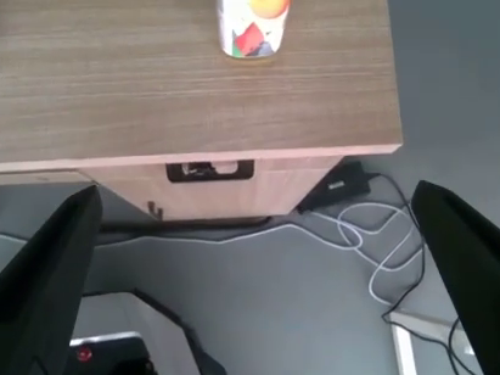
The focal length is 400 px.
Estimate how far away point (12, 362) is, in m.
0.070
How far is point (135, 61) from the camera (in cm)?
40.0
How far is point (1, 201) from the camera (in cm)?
110.7
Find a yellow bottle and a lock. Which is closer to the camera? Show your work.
Yellow bottle: at (256, 24), depth ≈ 33.4 cm
Lock: at (195, 171), depth ≈ 45.8 cm
Depths: 33.4 < 45.8
Closer to the camera: yellow bottle
